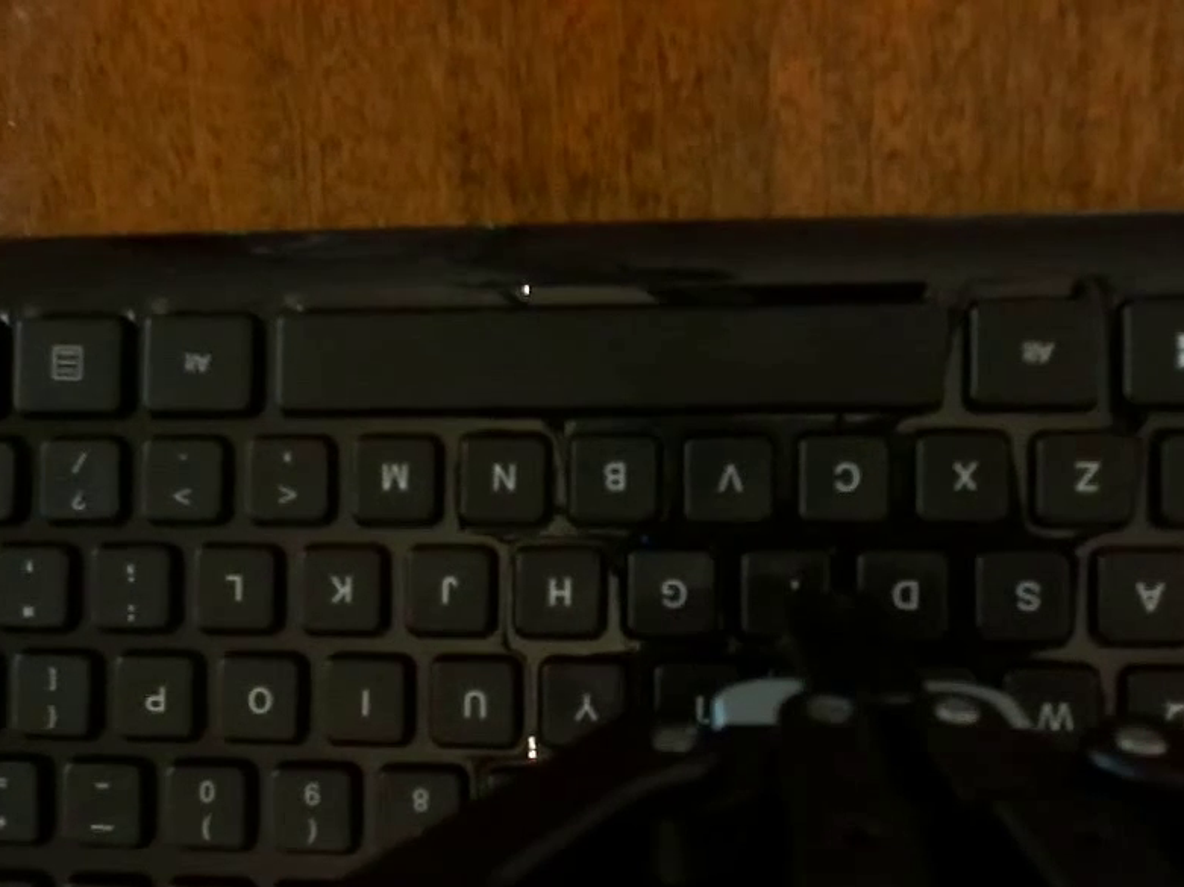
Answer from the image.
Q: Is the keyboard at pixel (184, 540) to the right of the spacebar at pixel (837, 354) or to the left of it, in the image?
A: left
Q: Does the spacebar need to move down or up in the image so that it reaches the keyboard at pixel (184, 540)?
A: down
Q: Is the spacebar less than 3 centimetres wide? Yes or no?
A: Yes
